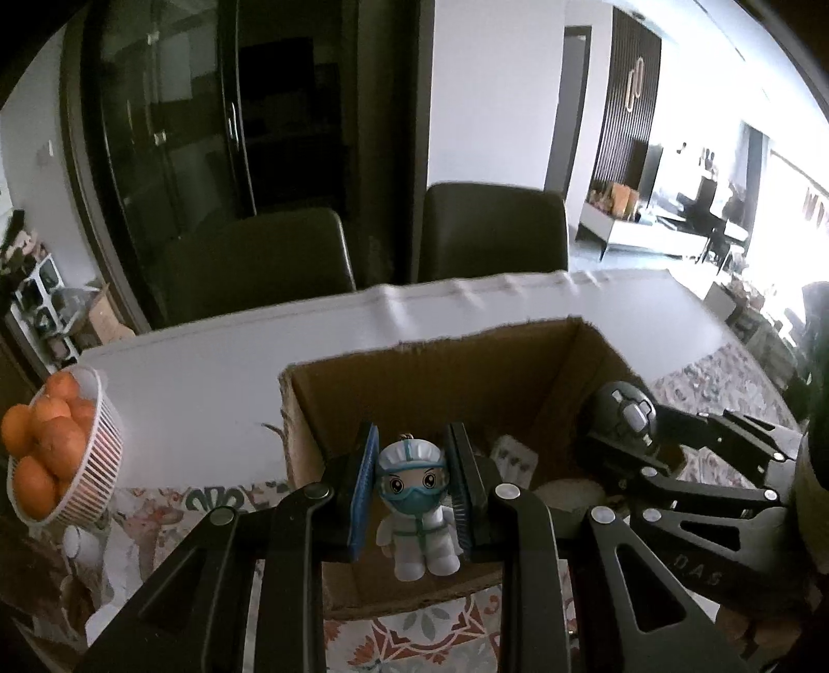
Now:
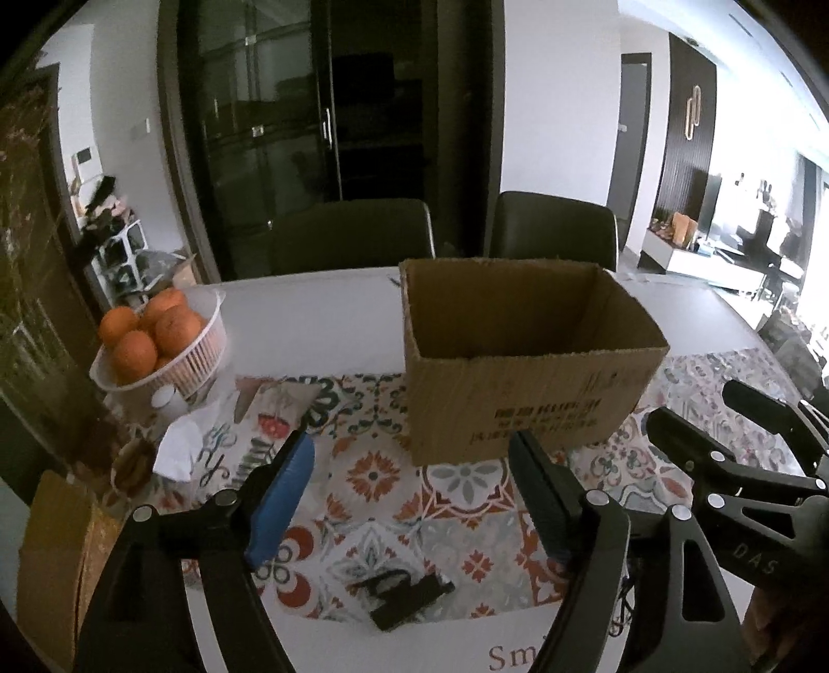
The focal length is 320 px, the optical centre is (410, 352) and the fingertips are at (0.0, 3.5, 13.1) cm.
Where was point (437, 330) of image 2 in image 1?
[353, 428]
